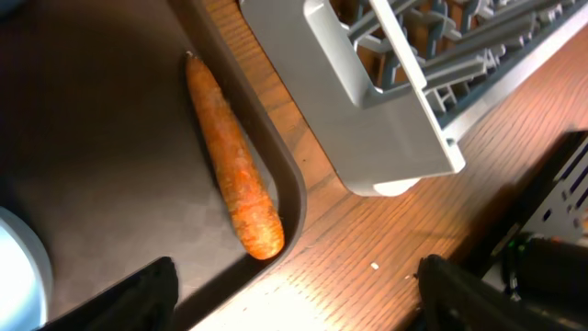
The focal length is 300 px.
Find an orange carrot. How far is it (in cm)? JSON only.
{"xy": [254, 215], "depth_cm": 17.2}
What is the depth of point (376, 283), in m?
0.241
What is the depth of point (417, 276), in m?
0.256
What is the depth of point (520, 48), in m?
0.280
